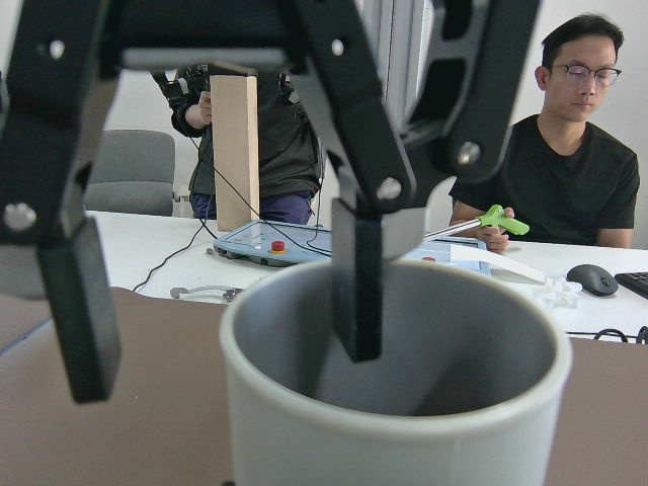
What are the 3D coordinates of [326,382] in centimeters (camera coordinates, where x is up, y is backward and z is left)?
(-4.7, -15.7, 0.0)

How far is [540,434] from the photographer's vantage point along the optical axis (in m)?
0.094

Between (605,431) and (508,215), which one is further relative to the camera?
(508,215)

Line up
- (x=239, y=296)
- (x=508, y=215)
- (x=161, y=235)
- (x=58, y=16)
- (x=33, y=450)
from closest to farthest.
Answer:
(x=58, y=16), (x=239, y=296), (x=33, y=450), (x=508, y=215), (x=161, y=235)

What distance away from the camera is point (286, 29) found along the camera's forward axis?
9.7cm

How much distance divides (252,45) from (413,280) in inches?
3.44

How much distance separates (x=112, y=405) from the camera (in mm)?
434

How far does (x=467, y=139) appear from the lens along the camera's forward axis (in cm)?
11.6

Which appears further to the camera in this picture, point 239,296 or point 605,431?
point 605,431

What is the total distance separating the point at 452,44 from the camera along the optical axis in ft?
0.382

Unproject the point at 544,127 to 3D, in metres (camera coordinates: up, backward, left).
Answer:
(0.324, -1.325, -0.620)

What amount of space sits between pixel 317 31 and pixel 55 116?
2.09 inches

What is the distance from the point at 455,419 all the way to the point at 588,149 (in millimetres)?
1435

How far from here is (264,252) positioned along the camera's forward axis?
1015 mm

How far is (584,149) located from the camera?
1299mm

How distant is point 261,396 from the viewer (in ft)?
0.295

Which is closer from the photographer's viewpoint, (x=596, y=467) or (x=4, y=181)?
(x=4, y=181)

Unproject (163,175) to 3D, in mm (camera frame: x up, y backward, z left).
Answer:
(321, -2285, 790)

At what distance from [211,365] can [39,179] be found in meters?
0.437

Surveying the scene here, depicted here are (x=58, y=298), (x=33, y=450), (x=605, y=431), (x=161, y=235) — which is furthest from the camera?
(x=161, y=235)

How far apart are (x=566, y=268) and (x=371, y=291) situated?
1084mm

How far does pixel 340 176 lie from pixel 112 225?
1293mm

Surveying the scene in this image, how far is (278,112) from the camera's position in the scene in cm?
144.5
